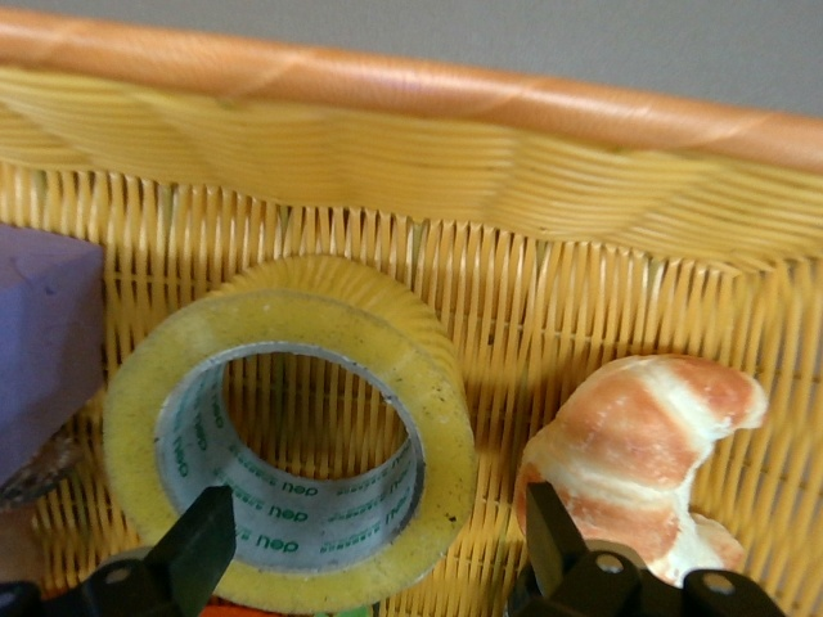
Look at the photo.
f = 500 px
Give me the position of the tape, taking the gripper's closed fingertip point as the reference, in cm along the camera axes (x right, y down, z forward).
Answer:
[-1.6, 2.2, 0.9]
